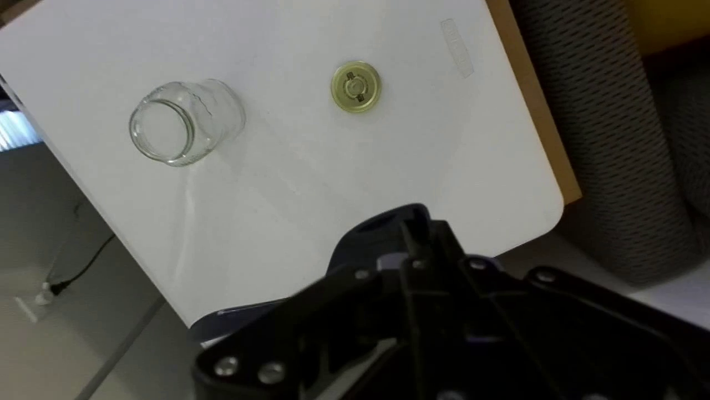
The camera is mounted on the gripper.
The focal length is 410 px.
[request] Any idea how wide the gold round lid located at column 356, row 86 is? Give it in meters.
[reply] About 0.066 meters
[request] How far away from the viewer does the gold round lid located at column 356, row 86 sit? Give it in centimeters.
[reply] About 54.6 centimeters
